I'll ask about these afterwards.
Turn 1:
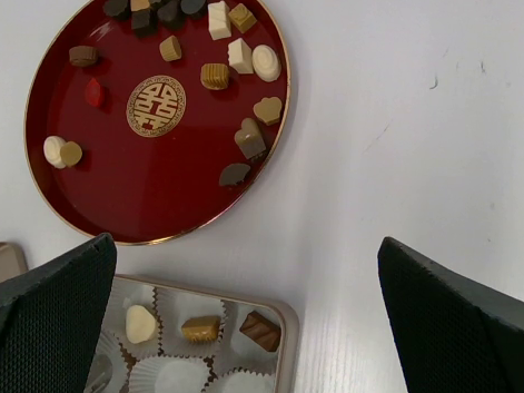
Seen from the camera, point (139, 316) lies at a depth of 402 millimetres.
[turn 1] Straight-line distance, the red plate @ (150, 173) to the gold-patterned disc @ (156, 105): 75 millimetres.
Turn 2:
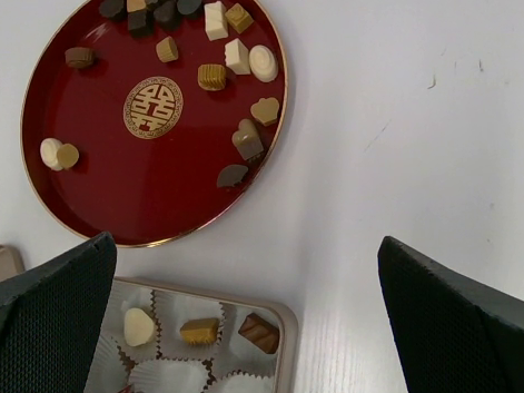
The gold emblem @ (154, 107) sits 458 millimetres from the camera.
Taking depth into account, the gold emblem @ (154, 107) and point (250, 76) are 109 millimetres apart.
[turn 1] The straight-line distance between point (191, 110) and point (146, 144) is 60 millimetres.
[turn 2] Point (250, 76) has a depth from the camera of 433 millimetres.
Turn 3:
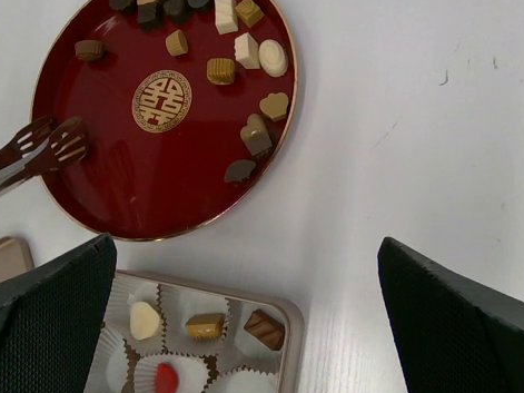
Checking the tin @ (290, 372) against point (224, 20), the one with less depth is the tin @ (290, 372).
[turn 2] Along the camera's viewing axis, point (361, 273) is 375 millimetres out.
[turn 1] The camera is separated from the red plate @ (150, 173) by 446 millimetres.
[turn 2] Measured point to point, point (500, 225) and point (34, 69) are 496 millimetres apart.
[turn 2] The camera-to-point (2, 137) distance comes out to 511 millimetres.
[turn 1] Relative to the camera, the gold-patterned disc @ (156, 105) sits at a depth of 461 millimetres.
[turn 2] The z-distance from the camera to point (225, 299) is 364 millimetres.
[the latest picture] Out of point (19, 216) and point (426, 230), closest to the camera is point (426, 230).
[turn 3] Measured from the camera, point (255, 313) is 377 millimetres away.
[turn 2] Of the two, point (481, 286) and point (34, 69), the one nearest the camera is point (481, 286).
